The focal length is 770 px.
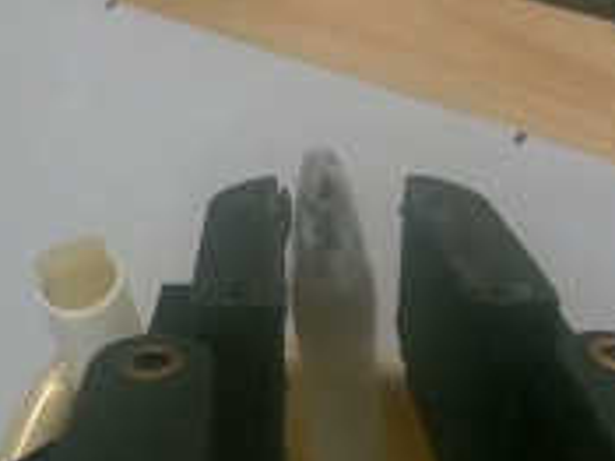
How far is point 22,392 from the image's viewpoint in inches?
9.56

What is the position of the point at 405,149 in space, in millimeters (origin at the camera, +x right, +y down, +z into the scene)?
(37, -30, 291)

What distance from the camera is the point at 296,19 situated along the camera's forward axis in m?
0.372

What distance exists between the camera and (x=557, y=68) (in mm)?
338

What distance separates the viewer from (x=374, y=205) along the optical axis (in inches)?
10.87

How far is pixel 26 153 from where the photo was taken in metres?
0.307

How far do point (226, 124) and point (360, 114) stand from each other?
53 mm

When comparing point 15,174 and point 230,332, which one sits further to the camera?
point 15,174

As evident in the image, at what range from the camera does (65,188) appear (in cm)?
29.4

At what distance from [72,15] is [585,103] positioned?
0.234 metres

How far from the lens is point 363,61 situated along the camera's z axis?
351 millimetres

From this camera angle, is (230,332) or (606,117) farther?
(606,117)

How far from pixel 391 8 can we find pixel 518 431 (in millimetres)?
318

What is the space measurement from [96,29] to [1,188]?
95mm

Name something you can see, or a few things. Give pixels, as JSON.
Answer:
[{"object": "upright white marker", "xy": [335, 357]}]

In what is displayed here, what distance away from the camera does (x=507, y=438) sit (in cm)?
8.1

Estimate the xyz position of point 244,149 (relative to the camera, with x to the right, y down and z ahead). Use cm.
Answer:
(-2.5, -3.1, 29.9)

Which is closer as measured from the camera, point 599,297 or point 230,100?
point 599,297
